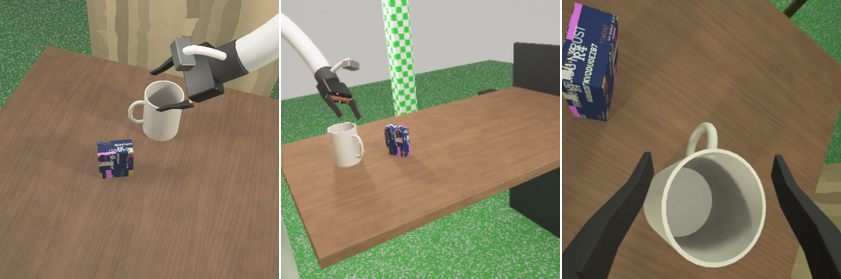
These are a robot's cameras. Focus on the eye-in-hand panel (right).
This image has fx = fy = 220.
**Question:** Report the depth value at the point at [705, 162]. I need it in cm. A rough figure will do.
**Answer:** 23 centimetres

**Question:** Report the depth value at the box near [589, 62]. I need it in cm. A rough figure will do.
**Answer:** 18 centimetres

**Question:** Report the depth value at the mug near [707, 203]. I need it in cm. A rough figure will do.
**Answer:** 28 centimetres

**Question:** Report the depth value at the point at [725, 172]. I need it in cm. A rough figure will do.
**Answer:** 23 centimetres

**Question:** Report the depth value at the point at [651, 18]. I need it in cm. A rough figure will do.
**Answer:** 32 centimetres

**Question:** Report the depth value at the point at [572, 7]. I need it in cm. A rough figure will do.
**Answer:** 28 centimetres

